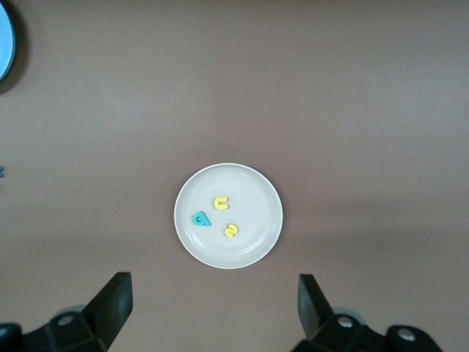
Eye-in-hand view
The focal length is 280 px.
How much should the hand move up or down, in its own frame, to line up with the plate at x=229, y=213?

5.1 cm down

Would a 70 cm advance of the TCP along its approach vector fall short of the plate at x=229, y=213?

no

